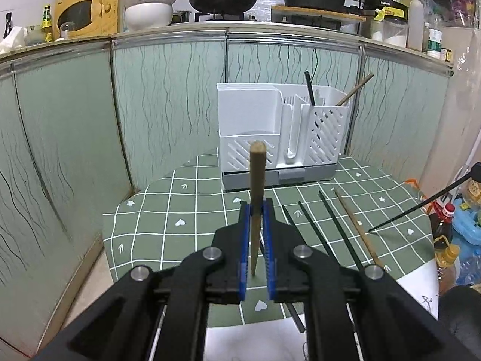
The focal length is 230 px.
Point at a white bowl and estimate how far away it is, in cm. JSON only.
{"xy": [149, 12], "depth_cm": 62.4}
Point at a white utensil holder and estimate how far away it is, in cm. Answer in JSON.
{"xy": [280, 129], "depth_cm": 40.2}
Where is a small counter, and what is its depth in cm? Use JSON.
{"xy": [165, 226], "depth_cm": 32.7}
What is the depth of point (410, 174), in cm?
85.0
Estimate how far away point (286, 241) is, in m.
0.09
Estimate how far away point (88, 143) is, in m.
0.65
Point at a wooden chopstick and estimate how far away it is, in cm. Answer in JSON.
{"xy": [256, 189], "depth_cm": 11.3}
